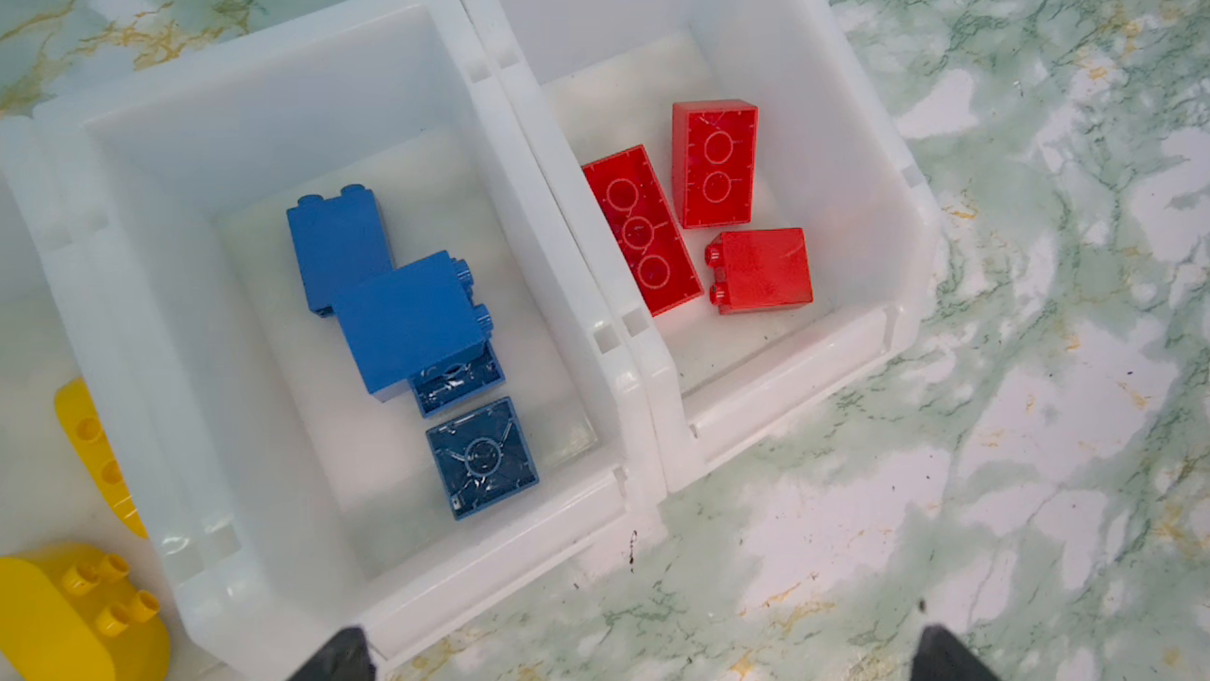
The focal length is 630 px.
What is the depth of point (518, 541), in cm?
20.8
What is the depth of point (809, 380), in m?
0.243
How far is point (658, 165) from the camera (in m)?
0.286
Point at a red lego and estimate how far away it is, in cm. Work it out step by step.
Pixel: (621, 177)
Endpoints: (612, 155), (676, 305)
Size in pixels = √((676 - 612)² + (305 - 155)²) = 163 px
Physical size ≈ 6.3 cm
Depth = focal length · physical size / size in pixels = 630 · 6.3 / 163 = 24.3 cm
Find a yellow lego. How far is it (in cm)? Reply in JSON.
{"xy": [58, 607], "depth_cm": 18.9}
